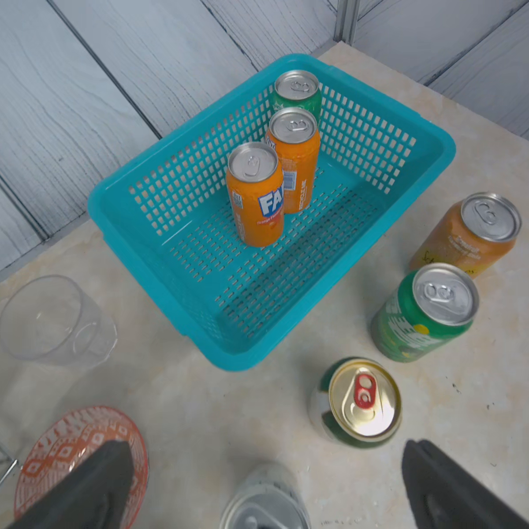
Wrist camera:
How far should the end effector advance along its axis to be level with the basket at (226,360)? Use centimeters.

Something like 12.7 centimeters.

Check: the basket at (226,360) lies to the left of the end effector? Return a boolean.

true

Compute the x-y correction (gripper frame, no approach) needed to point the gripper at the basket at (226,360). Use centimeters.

It's 2.6 centimeters left and 7.7 centimeters down in the gripper's frame.

